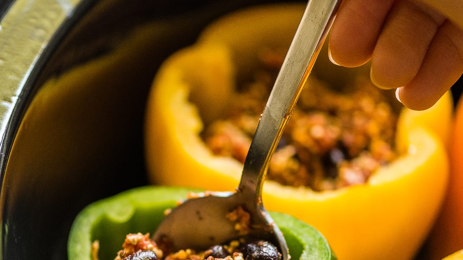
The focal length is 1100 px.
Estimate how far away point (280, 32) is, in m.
0.384
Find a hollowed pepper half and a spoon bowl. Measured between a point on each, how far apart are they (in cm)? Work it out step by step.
Hollowed pepper half: at (338, 213), depth ≈ 32.4 cm
Spoon bowl: at (220, 221), depth ≈ 30.3 cm
Difference in the image plane ≈ 3.5 cm
Depth difference = 32.4 - 30.3 = 2.1 cm
Distance = √(difference in the image plane² + depth difference²) = √(3.5² + 2.1²) = 4.1 cm
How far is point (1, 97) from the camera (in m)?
0.287
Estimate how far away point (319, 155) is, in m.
0.352
